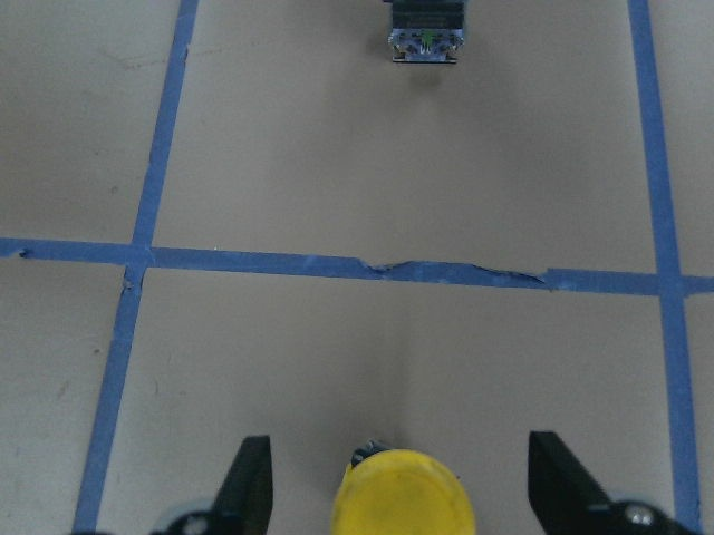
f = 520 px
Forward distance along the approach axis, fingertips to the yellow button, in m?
0.010 metres

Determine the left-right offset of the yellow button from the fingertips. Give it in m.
right by 0.002 metres

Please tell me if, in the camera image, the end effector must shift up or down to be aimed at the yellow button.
down

